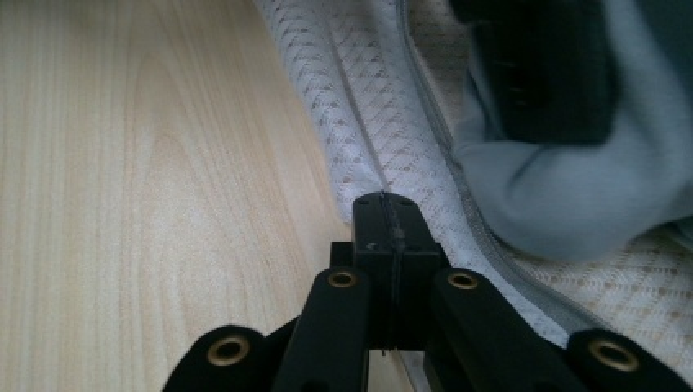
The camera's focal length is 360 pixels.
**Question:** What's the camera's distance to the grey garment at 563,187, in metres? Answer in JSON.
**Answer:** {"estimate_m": 0.084}

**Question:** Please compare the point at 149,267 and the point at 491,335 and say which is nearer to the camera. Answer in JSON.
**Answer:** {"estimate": "point at 491,335"}

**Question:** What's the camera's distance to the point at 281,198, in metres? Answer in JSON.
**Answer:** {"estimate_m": 0.121}

